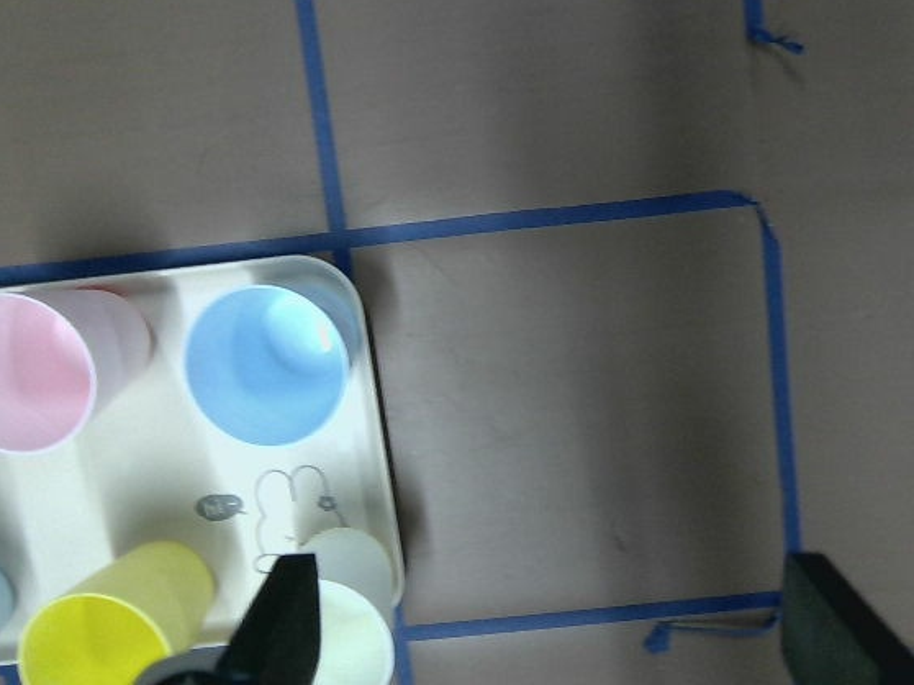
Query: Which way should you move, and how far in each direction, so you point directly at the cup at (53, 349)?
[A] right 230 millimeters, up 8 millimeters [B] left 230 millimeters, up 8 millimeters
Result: [B] left 230 millimeters, up 8 millimeters
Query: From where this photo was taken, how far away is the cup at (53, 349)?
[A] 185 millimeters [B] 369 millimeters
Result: [B] 369 millimeters
